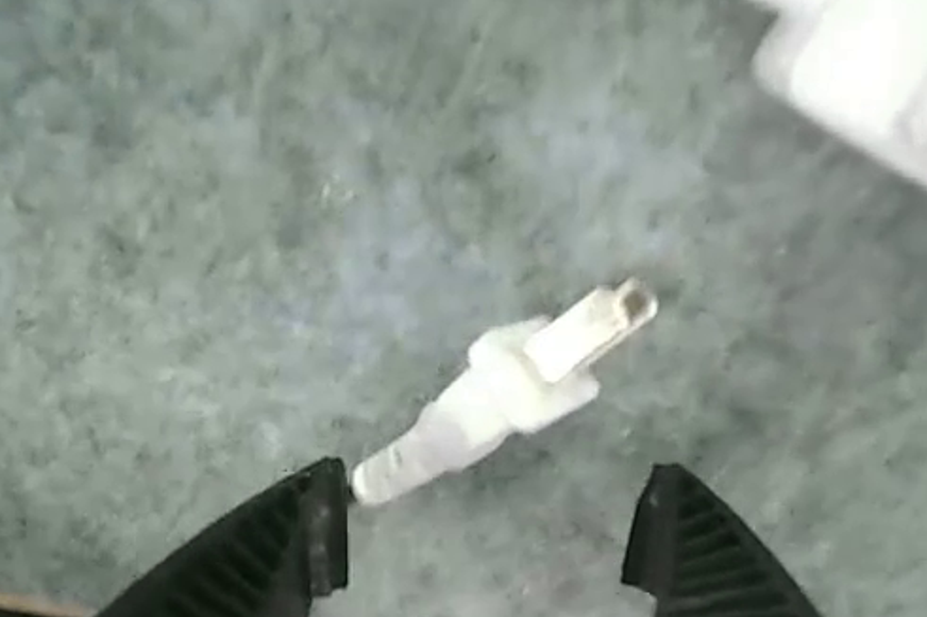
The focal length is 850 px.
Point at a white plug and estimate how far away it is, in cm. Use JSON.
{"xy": [525, 378], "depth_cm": 12.4}
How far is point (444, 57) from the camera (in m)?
0.106
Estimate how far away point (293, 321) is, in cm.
12.8
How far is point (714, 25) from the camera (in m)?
0.102
